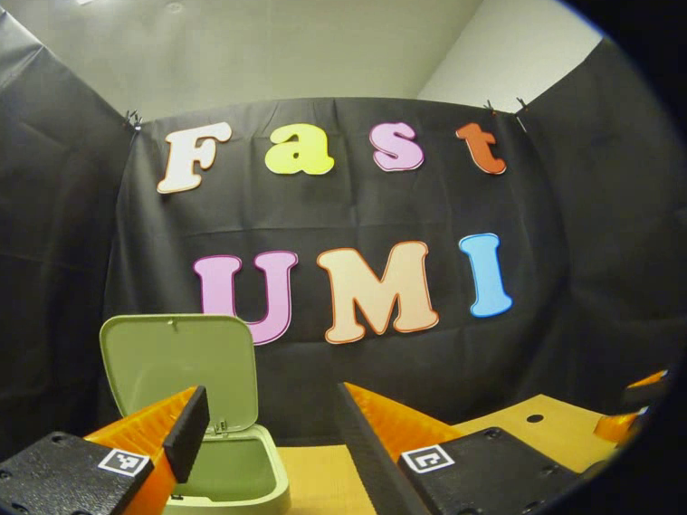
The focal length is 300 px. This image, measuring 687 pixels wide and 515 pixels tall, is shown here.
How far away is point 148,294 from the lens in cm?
70.4

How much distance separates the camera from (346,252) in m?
0.802

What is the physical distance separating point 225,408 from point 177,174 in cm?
84.6

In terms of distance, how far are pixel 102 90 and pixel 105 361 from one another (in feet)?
8.098

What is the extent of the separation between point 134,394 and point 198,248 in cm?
58.6

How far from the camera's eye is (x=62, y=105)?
402mm

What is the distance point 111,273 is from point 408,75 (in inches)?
91.67

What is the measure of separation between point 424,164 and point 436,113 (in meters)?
0.304

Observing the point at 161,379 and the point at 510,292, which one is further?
the point at 510,292

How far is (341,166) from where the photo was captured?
2.883 ft

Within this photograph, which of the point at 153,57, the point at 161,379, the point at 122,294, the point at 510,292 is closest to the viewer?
the point at 161,379

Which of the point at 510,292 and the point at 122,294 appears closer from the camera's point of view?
the point at 122,294

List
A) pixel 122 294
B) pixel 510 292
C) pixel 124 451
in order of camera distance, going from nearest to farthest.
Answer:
1. pixel 124 451
2. pixel 122 294
3. pixel 510 292

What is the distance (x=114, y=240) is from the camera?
721mm

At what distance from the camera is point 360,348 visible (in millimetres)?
747

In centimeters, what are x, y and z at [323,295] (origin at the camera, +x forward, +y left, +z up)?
(76.6, 5.2, -11.6)

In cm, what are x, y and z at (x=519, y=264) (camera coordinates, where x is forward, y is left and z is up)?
(84.1, -60.5, -2.6)

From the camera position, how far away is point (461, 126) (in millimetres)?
963

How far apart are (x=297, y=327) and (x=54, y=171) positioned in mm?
848

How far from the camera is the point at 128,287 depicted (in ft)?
2.298

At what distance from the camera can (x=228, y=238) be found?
768 mm

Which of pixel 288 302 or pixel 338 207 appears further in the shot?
pixel 338 207

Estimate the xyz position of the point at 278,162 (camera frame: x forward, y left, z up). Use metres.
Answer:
(0.857, 0.197, 0.349)
